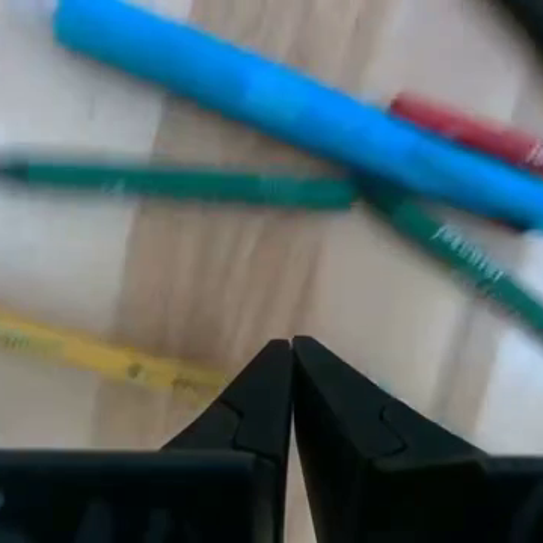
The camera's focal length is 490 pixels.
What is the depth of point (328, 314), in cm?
12.7
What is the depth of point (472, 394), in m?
0.138
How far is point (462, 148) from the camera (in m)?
0.124
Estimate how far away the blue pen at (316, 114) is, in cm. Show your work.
Actual span ~ 1.4 cm
Edges: (303, 146), (328, 88)
Span in pixels = sqrt((328 - 303)**2 + (146 - 88)**2) = 63 px
Depth = focal length * actual span / span in pixels = 490 * 1.4 / 63 = 10.9 cm
